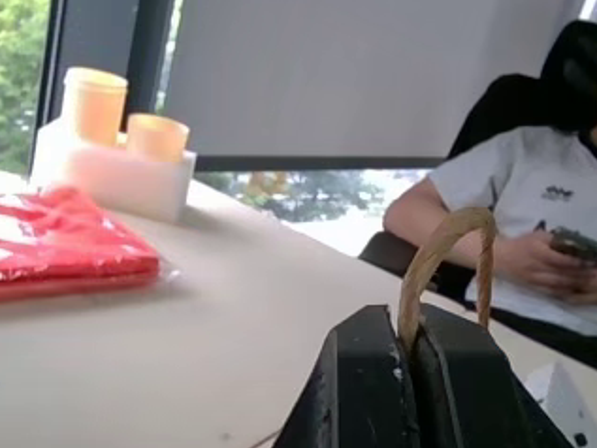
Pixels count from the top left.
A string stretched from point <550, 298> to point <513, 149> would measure 8.4 in.
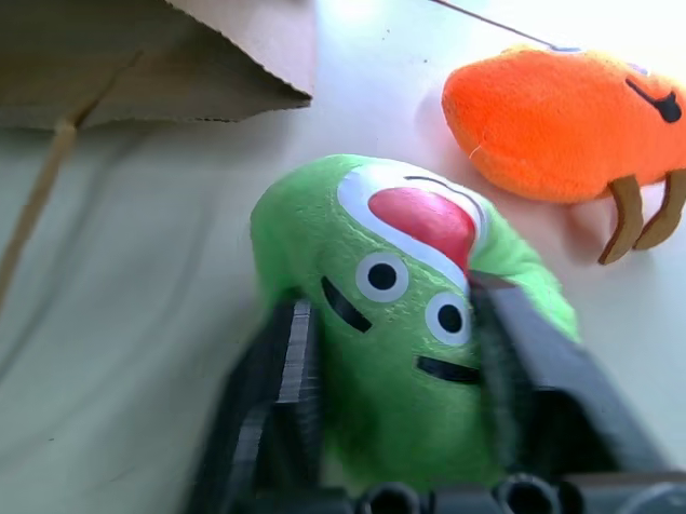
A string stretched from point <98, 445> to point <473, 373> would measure 3.2 in.
